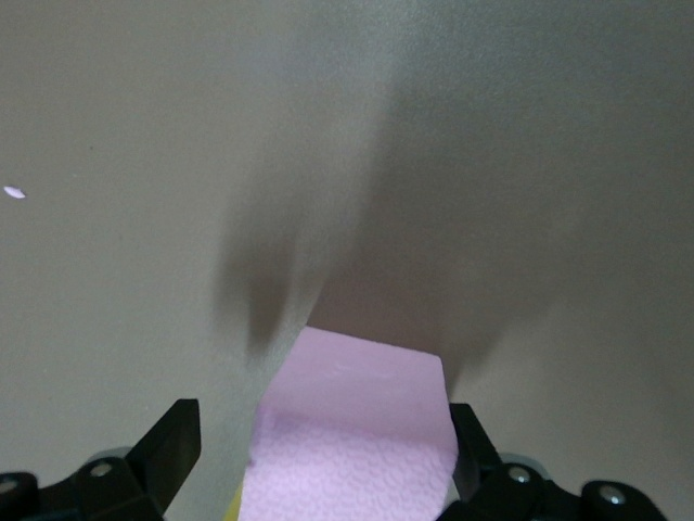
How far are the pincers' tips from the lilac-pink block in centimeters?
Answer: 4.7 centimetres
